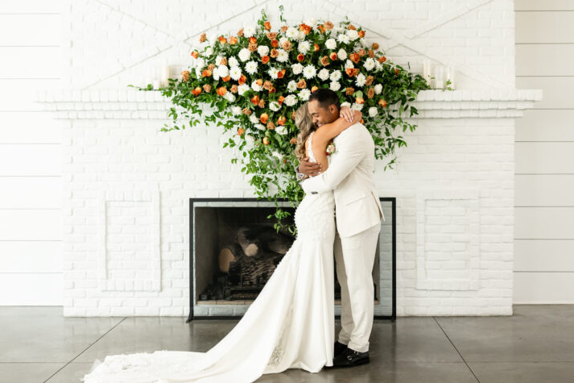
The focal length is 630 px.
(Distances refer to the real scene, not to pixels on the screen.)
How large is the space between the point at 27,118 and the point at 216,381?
320 cm

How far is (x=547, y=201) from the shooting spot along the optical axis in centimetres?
562

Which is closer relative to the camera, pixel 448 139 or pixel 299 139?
pixel 299 139

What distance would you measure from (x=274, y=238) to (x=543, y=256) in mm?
2397

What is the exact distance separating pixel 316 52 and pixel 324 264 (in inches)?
67.4

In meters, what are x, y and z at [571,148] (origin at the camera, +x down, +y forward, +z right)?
(-0.38, 5.58, 2.51)

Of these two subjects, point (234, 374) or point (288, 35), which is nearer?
point (234, 374)

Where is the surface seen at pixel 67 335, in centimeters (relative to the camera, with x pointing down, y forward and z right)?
(106, 471, -162)

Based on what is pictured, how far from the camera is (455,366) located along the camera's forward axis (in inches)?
157

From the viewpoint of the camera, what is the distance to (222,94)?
4.74 meters

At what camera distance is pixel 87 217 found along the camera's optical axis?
17.1 feet

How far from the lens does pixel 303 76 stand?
470 cm

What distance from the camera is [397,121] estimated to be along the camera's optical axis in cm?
504

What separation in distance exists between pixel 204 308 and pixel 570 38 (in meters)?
3.91

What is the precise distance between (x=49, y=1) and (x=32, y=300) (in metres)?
2.66

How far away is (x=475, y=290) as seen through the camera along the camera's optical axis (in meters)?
5.24

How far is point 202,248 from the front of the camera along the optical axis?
5.25m

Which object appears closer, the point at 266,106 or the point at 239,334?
the point at 239,334

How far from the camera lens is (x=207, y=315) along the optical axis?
513cm

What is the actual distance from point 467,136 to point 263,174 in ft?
5.57

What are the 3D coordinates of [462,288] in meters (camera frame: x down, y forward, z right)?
(0.79, 5.23, 1.43)
